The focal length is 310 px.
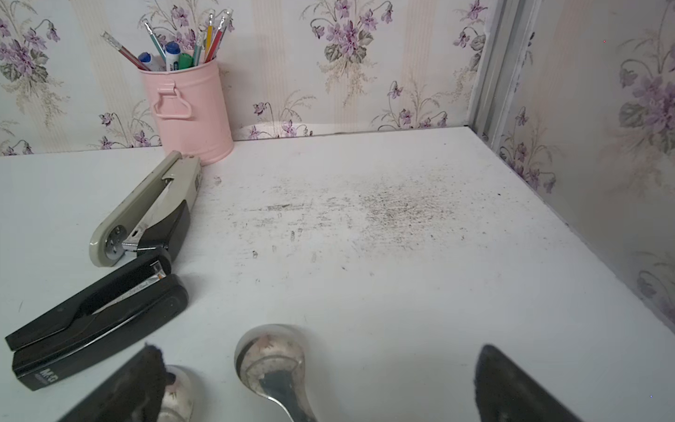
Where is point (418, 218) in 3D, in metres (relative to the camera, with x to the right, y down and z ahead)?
(0.079, 0.006, 0.326)

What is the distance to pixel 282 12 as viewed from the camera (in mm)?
399

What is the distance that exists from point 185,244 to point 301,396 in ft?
0.546

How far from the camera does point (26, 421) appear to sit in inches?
7.06

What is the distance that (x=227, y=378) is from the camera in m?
0.204

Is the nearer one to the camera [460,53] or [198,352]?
[198,352]

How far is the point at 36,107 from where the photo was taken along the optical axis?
1.406 feet

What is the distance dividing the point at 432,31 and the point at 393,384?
426 millimetres

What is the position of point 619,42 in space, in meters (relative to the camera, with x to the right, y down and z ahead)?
(0.273, -0.155, 0.322)

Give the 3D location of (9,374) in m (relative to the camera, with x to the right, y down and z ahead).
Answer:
(-0.218, 0.101, 0.197)

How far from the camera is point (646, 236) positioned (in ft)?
1.049

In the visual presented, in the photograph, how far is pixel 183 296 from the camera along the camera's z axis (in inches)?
9.04

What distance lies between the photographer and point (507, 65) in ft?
1.532

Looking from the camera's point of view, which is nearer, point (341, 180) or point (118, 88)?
point (341, 180)

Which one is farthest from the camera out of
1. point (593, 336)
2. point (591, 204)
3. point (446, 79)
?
point (446, 79)

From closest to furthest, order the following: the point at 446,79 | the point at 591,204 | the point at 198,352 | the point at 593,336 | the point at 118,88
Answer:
the point at 198,352 < the point at 593,336 < the point at 591,204 < the point at 118,88 < the point at 446,79

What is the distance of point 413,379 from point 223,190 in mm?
257

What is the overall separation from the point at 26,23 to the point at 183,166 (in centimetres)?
30.8

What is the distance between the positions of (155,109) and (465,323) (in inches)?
14.53

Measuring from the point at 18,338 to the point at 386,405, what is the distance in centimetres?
23.4

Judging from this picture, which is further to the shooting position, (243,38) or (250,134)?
(250,134)

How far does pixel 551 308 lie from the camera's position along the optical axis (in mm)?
256

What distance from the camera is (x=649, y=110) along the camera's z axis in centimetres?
30.7
